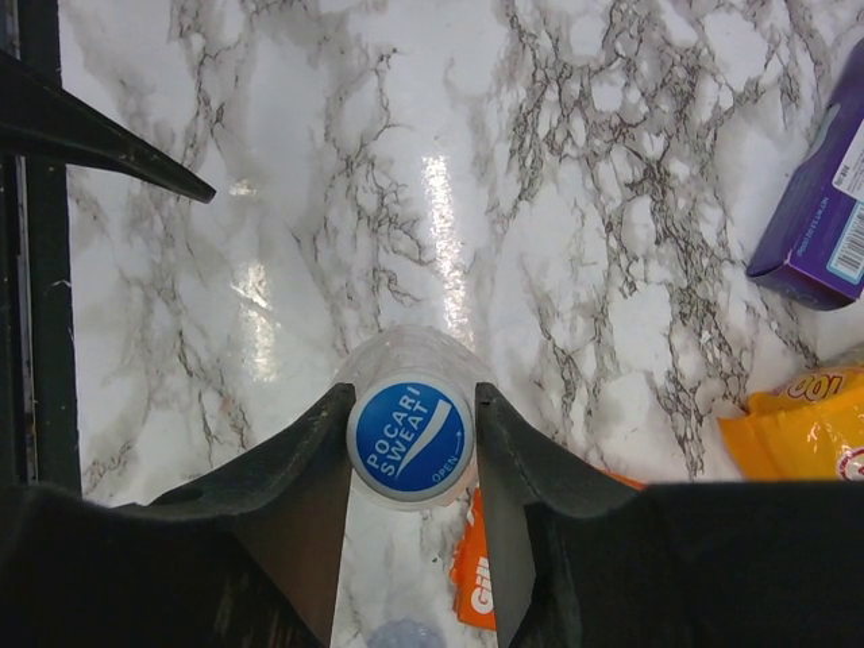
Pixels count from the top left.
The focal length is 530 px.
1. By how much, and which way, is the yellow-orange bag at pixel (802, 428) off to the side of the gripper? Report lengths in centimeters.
Right: 20.1 cm
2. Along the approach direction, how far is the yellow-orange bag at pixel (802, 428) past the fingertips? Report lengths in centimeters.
5.5 cm
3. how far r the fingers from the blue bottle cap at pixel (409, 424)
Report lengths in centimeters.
2.1 cm
